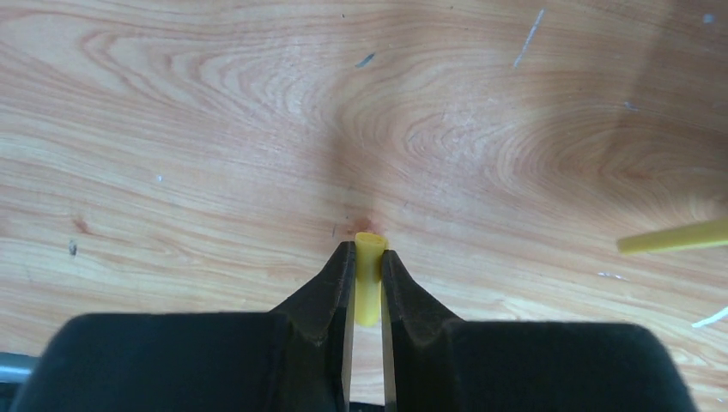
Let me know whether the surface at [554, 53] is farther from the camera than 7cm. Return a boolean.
true
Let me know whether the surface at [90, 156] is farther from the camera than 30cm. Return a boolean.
false
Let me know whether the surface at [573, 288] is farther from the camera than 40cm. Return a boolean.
false
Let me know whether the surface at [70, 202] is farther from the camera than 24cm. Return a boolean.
false
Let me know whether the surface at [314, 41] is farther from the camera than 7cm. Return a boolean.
true
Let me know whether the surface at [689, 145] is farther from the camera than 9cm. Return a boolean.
true
